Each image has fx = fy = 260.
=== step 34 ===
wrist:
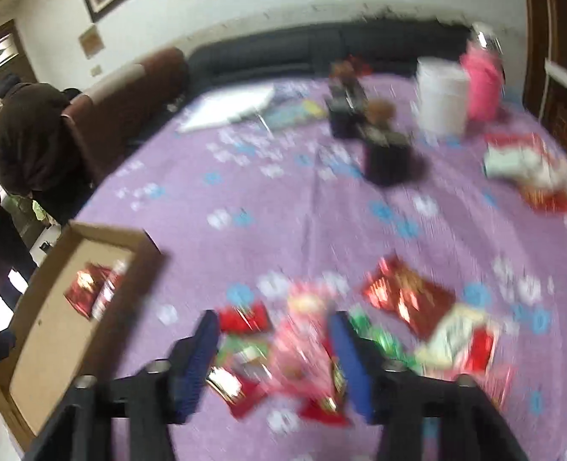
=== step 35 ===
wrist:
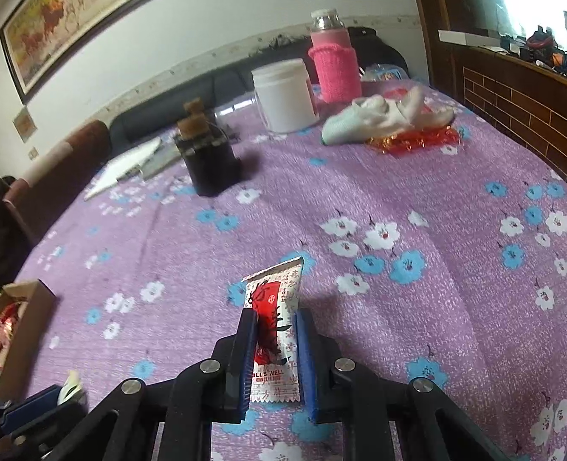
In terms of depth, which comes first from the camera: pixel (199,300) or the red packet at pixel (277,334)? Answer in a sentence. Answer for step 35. Of pixel (199,300) and the red packet at pixel (277,334), the shallower in depth is the red packet at pixel (277,334).
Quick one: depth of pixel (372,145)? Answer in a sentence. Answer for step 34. The camera's distance to pixel (372,145) comes out to 0.25 metres.
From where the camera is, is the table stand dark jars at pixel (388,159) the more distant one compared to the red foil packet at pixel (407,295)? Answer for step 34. Yes.
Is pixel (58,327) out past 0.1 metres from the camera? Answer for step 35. Yes.
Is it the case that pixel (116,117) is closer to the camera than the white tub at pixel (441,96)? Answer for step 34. No.
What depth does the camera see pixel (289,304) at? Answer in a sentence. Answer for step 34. Seen from the camera, pixel (289,304) lies at a depth of 0.19 metres.
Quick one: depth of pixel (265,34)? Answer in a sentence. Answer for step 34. The camera is separated from pixel (265,34) by 1.17 metres.
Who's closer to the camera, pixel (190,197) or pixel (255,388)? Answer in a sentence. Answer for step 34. Weighing pixel (190,197) against pixel (255,388) for camera distance, the nearer is pixel (255,388).
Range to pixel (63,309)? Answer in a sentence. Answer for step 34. The distance from the camera to pixel (63,309) is 0.24 metres.
